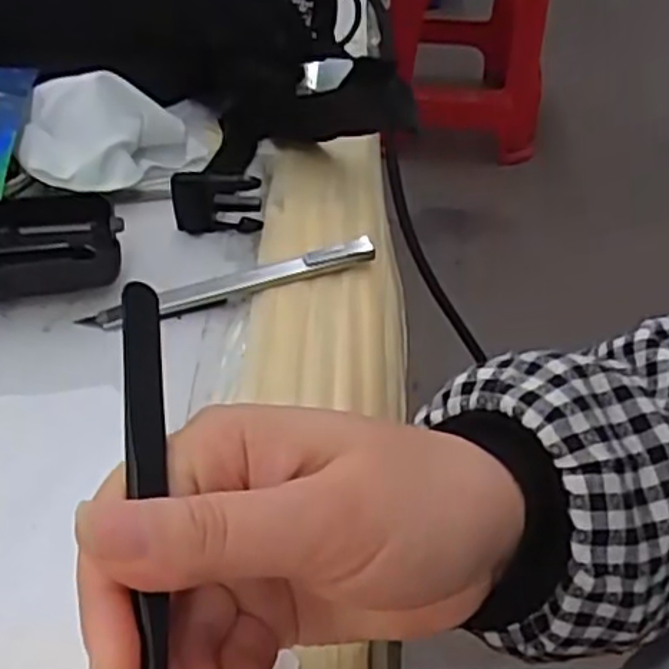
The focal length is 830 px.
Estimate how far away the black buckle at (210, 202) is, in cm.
40.0
